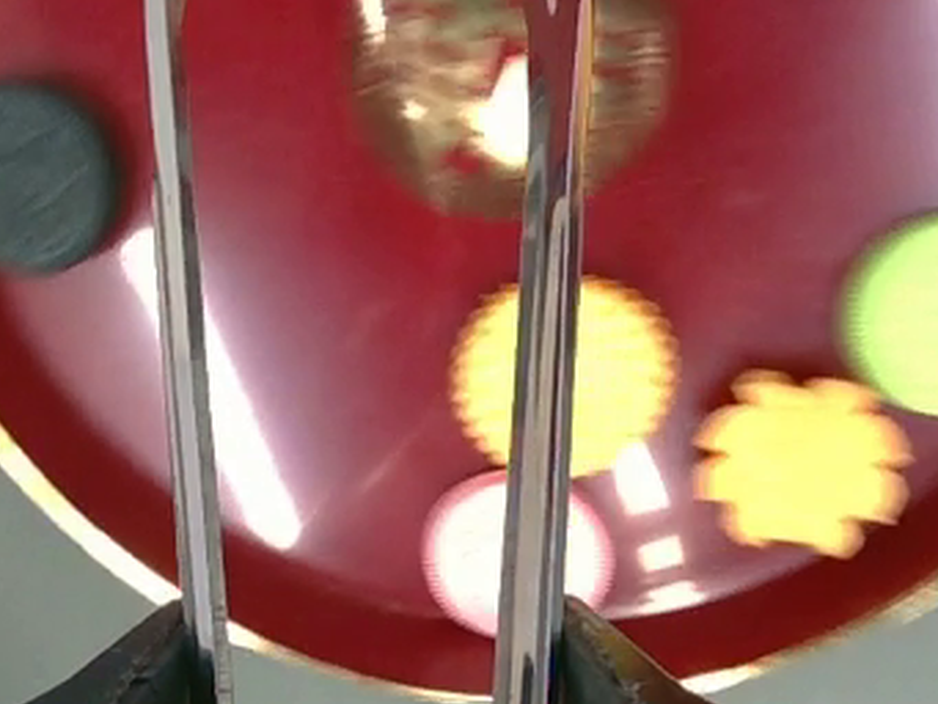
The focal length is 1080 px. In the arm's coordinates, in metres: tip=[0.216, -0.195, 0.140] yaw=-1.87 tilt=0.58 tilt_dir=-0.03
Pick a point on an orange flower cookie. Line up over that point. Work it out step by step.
Orange flower cookie: at (807, 460)
Spot straight below the gripper: (460, 416)
Error right in the image ≈ 0.079 m
Error up in the image ≈ -0.007 m
Image right, in the arm's axes = (cos(yaw), sin(yaw)) = (cos(-1.87), sin(-1.87)) = (-0.295, -0.956)
Image up, in the arm's axes = (-sin(yaw), cos(yaw)) = (0.956, -0.295)
Move = error right × image right + error up × image up = 0.079 × (-0.295, -0.956) + (-0.007) × (0.956, -0.295) = (-0.030, -0.073) m
Target = tip + move = (0.216, -0.195) + (-0.030, -0.073) = (0.186, -0.268) m
Distance to move = √((-0.030)² + (-0.073)²) = 0.079 m
Already lined up (within 0.02 m)? 0.079 ≥ 0.02, so no
